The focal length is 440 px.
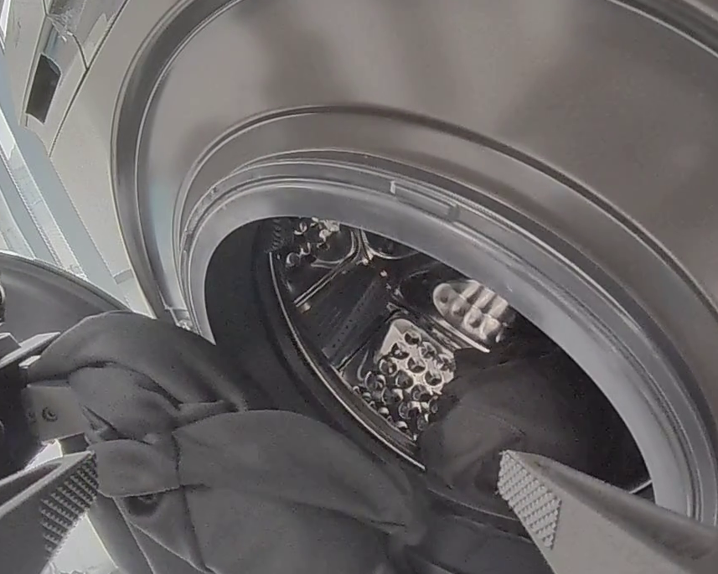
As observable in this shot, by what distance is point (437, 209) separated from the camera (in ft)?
0.402

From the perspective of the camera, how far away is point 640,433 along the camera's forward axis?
122 mm

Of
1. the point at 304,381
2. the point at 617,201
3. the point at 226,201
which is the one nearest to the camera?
the point at 617,201

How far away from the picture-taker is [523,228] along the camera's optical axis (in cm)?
11.5

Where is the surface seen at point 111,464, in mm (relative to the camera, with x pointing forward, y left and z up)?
(133, 85, -65)

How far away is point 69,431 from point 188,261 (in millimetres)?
122

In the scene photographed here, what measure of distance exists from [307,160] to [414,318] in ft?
1.510

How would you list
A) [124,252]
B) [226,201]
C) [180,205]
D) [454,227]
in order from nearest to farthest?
[454,227] < [226,201] < [180,205] < [124,252]

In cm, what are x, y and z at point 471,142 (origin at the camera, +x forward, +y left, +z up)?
(11.2, -3.1, 3.8)

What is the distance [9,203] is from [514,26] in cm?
379.6

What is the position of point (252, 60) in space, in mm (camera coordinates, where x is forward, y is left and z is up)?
(136, 36, 79)

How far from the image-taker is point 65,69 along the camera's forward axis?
0.206 meters

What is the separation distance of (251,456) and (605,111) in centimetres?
15.1

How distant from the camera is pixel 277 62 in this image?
0.429ft

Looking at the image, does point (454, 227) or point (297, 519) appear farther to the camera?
point (297, 519)

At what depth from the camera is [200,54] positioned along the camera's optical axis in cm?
14.7

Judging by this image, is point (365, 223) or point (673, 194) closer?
point (673, 194)

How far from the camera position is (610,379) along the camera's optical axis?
11.9 cm

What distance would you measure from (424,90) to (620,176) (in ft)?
0.176

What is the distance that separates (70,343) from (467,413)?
0.279m

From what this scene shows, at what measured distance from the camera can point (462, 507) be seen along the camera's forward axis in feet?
1.102

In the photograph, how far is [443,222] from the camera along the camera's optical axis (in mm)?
124
